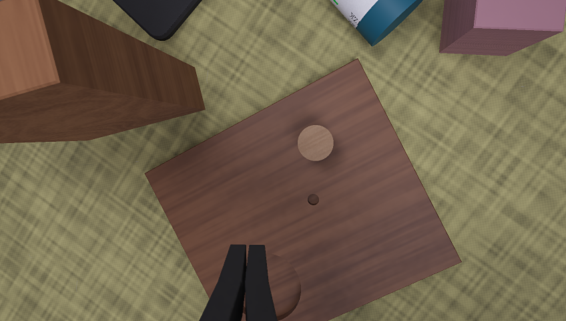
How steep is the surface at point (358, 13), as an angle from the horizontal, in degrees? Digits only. 57
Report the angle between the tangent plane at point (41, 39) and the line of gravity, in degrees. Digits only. 89
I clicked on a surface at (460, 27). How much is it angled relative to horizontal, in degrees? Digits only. 90
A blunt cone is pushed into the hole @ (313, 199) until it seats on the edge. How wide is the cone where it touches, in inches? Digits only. 0.3
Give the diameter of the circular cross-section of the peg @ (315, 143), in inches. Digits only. 0.9
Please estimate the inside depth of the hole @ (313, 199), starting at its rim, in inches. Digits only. 0.2
